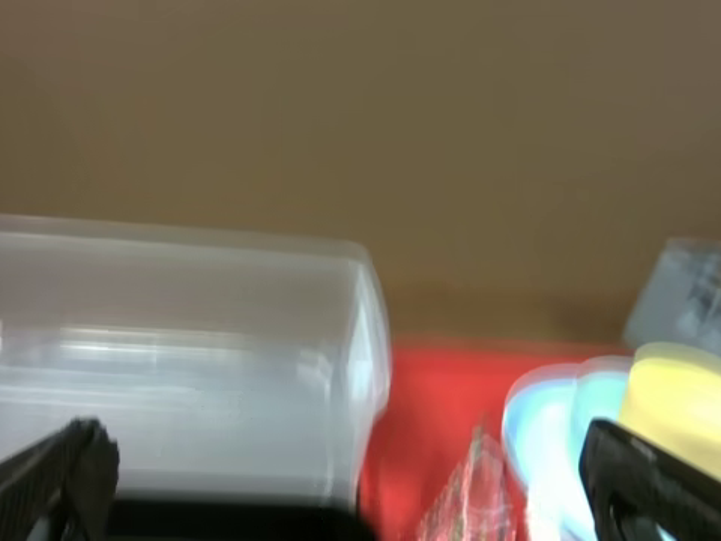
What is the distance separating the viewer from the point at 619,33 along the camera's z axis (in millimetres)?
537

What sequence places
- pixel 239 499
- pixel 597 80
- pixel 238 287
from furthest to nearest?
pixel 597 80
pixel 238 287
pixel 239 499

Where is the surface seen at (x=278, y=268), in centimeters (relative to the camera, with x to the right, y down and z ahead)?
(-6.7, -0.2, 39.7)

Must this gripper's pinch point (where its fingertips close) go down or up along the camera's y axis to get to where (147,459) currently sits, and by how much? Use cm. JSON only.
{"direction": "down", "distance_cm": 8.9}

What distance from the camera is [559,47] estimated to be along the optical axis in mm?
541

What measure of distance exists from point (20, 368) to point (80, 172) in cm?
27.5

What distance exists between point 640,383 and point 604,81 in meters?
0.40

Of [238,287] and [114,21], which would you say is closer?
[238,287]

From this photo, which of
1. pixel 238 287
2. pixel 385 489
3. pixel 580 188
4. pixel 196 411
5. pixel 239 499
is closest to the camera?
pixel 239 499

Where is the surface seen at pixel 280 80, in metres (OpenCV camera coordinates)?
(-0.089, -0.210, 0.535)

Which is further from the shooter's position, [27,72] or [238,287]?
[27,72]

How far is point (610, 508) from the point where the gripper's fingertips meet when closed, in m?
0.05

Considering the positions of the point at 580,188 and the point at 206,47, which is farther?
the point at 580,188

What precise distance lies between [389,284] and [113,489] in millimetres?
509

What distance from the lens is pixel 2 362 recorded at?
378mm

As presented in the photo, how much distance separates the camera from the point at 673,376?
311 mm

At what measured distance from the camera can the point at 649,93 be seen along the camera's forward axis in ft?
1.86

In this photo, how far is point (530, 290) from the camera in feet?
2.06

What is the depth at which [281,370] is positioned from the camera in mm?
412

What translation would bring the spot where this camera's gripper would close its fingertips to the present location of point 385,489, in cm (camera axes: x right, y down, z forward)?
(1.9, 10.9, 22.2)

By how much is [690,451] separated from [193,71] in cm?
54.8

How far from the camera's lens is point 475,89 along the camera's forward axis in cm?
55.3

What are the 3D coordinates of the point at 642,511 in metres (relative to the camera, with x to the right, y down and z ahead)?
(0.045, 0.038, 0.078)

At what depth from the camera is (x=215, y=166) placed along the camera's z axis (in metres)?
0.57

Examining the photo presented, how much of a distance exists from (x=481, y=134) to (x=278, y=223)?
0.27 metres

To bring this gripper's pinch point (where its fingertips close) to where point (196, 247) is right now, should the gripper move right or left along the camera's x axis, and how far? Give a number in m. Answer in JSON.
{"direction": "left", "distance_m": 0.129}

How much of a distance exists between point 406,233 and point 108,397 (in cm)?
38.7
